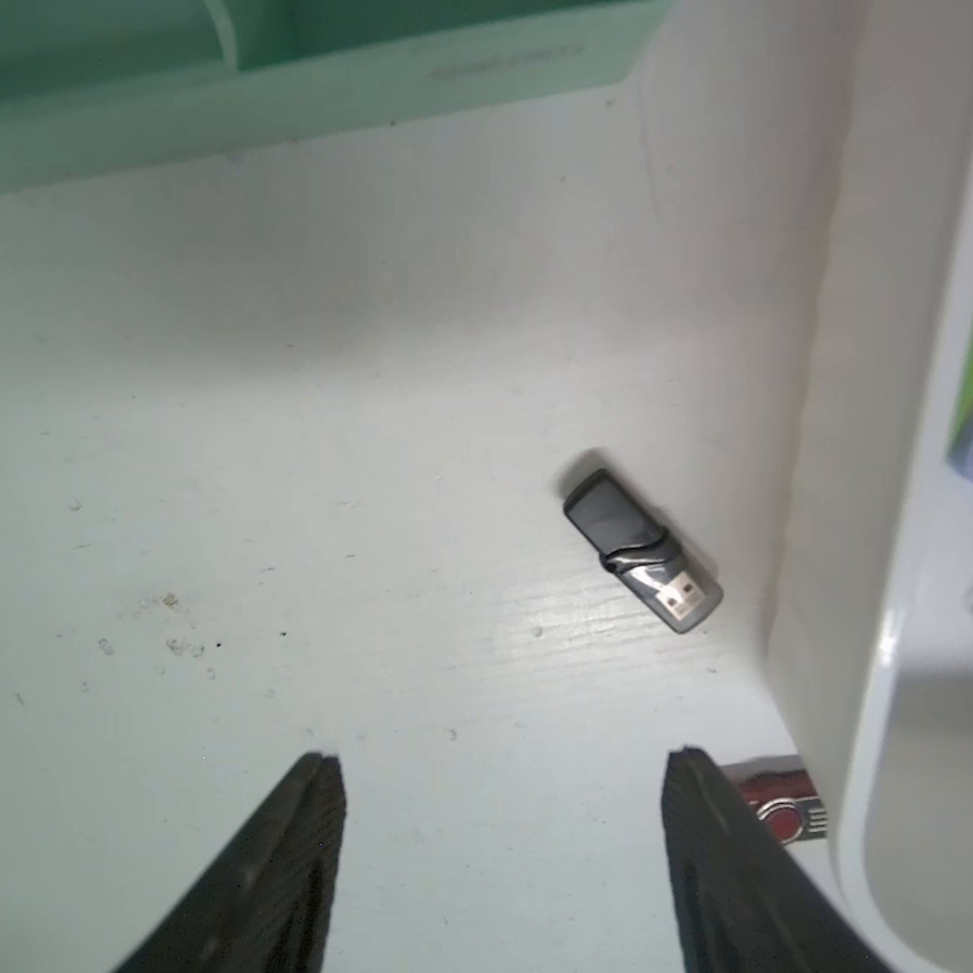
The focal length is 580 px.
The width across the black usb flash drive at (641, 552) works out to 1.9 centimeters.
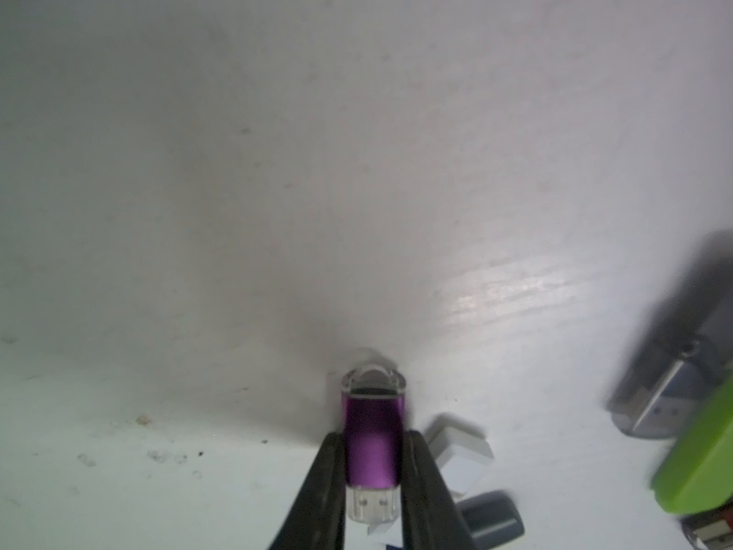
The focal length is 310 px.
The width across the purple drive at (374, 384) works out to 1.6 centimeters.
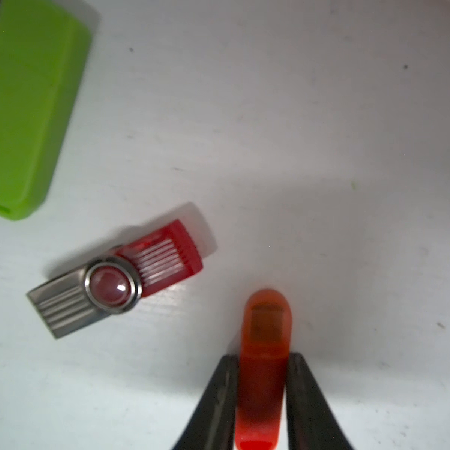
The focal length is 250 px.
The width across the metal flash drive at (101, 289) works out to 1.8 centimeters.
